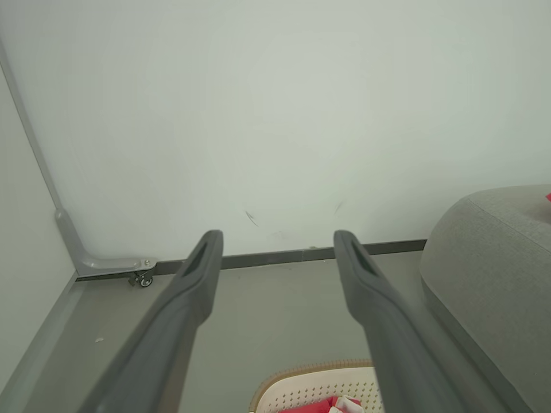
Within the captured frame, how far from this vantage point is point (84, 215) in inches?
28.99

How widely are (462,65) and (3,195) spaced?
106.1 centimetres

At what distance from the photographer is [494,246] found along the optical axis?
48.2 centimetres

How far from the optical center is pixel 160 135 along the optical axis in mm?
680

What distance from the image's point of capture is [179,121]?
2.207 feet

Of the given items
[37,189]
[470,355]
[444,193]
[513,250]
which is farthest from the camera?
[444,193]

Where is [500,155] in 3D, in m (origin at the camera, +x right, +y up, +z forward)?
(0.685, 0.158, 0.805)

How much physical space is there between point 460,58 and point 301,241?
642 millimetres

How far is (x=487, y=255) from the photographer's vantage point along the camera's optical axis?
19.31 inches

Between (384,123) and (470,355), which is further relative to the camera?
(384,123)

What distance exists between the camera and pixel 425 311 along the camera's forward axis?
70.3cm

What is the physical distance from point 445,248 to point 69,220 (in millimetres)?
919

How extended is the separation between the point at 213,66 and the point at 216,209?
1.175 feet

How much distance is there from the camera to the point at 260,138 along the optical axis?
71.2 centimetres

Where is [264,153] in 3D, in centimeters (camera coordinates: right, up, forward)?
(-2.7, 13.7, 73.1)

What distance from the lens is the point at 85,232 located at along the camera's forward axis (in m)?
0.755

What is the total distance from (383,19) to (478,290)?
609 mm

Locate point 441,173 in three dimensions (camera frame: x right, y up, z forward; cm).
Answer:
(50.3, 10.0, 81.7)

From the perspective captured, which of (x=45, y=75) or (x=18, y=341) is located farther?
(x=45, y=75)

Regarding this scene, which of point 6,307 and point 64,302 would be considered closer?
point 6,307

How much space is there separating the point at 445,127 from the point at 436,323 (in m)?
0.527

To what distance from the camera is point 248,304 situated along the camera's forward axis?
75.1 centimetres

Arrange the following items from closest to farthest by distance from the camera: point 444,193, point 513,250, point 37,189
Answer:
point 513,250 → point 37,189 → point 444,193
